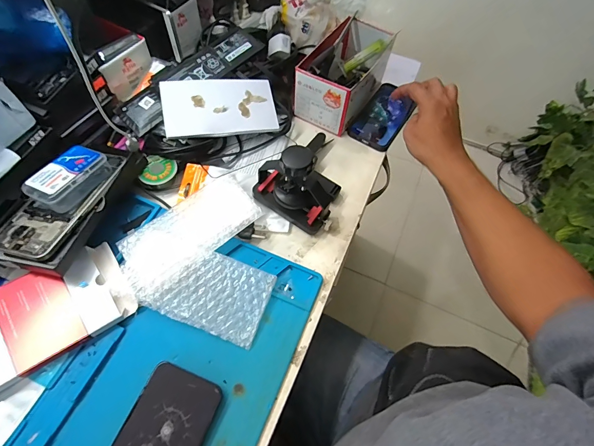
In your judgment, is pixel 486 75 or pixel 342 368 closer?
pixel 342 368

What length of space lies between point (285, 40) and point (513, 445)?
0.608 meters

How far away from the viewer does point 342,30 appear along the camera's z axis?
55.2 centimetres

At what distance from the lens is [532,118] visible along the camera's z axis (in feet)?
4.522

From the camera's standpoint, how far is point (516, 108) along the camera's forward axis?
1413mm

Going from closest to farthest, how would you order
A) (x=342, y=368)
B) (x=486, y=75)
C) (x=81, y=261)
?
(x=81, y=261)
(x=342, y=368)
(x=486, y=75)

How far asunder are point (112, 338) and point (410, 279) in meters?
1.109

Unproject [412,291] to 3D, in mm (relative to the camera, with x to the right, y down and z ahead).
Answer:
(442, 262, 1289)

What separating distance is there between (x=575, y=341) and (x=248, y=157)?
439 mm

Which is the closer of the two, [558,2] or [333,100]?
[333,100]

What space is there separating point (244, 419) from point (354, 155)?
0.393 metres

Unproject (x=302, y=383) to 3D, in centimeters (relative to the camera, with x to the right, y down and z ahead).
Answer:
(0.8, 26.6, 56.4)

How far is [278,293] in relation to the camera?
41.8 cm

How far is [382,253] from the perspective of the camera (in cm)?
130.3

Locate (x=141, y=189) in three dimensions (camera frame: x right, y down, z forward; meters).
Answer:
(-0.220, -0.048, 0.468)

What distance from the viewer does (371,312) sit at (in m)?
1.193

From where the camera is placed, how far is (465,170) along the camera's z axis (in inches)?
17.43

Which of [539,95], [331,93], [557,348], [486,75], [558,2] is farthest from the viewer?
[486,75]

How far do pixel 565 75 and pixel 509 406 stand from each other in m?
1.442

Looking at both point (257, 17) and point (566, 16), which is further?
point (566, 16)

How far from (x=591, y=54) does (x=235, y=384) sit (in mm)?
1547

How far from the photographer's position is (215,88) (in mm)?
502

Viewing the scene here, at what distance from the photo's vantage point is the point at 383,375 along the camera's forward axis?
0.532m
